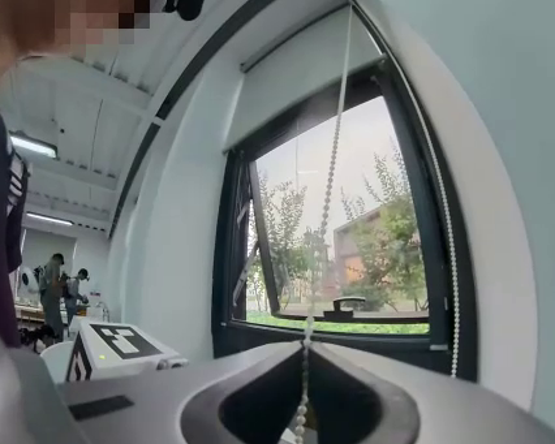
Operator: Pick the farther one: the spot at pixel x=318, y=206 or the spot at pixel x=448, y=332.
[A] the spot at pixel x=318, y=206 [B] the spot at pixel x=448, y=332
Robot: [A] the spot at pixel x=318, y=206
Operator: Pick the farther one: the spot at pixel x=487, y=284 or the white roller blind at x=288, y=74.
[A] the white roller blind at x=288, y=74 [B] the spot at pixel x=487, y=284
Robot: [A] the white roller blind at x=288, y=74
Operator: Pick the farther one: the spot at pixel x=438, y=175 or the spot at pixel x=202, y=284.
[A] the spot at pixel x=202, y=284 [B] the spot at pixel x=438, y=175
Robot: [A] the spot at pixel x=202, y=284
Operator: Pick the farther one: the spot at pixel x=138, y=348 or the spot at pixel x=228, y=83.
[A] the spot at pixel x=138, y=348 [B] the spot at pixel x=228, y=83
Robot: [B] the spot at pixel x=228, y=83
Operator: How far are the spot at pixel x=228, y=83 and the white roller blind at x=288, y=74 from each other?
[A] 70.6 cm [B] 111.9 cm [C] 44.5 cm [D] 177.6 cm
Robot: [C] 44.5 cm
